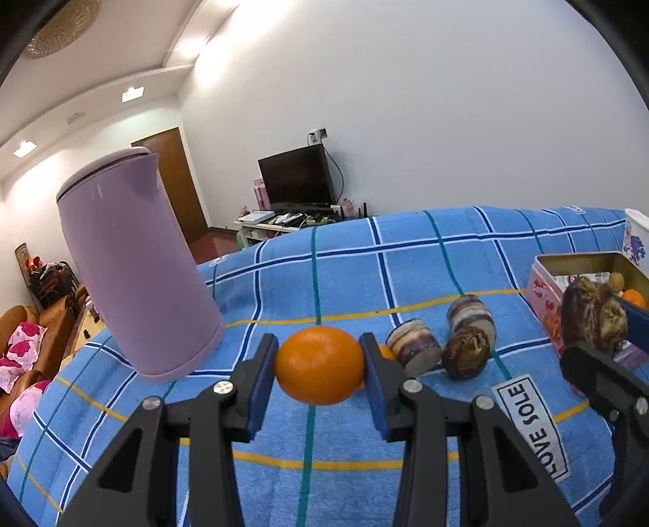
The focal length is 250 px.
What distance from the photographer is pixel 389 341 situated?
0.185 metres

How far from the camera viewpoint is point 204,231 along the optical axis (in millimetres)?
4061

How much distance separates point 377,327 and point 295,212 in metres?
1.846

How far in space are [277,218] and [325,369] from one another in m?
2.017

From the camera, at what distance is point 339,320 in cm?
25.5

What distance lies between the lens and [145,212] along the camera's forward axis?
17.8 centimetres

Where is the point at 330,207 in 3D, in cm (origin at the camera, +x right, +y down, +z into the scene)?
(8.6, -48.1, 165.5)

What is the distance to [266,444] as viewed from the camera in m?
0.144

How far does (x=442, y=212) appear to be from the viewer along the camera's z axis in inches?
11.67

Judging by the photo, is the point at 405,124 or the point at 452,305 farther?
the point at 405,124

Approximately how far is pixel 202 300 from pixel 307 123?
182.0 centimetres

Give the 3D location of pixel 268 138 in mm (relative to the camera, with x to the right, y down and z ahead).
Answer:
(-455, -1276, 1997)

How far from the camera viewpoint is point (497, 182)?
944 millimetres

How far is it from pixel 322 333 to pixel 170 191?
443.0 centimetres

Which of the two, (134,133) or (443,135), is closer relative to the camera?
(443,135)

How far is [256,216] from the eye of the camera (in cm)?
217.8

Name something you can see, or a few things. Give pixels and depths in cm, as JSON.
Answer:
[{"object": "tall lilac jug", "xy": [134, 268], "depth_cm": 17.7}]

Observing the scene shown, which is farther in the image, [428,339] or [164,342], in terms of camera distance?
[164,342]
